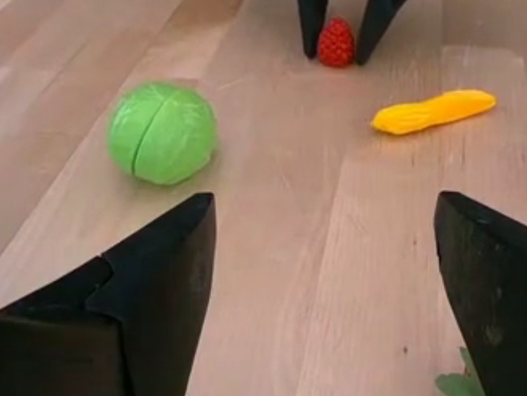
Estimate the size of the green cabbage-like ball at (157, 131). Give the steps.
Real span: about 4.9 cm
Endpoints: (111, 116), (213, 150)
Span in pixels = sqrt((213 - 111)^2 + (150 - 116)^2) = 108 px
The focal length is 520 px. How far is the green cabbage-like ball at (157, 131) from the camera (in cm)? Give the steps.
Depth = focal length * real span / span in pixels = 520 * 4.9 / 108 = 23.6 cm
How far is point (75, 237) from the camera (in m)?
0.232
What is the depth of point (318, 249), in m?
0.218
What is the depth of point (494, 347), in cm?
7.7
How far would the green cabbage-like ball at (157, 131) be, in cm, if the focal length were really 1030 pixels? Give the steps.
Depth = focal length * real span / span in pixels = 1030 * 4.9 / 108 = 46.7 cm
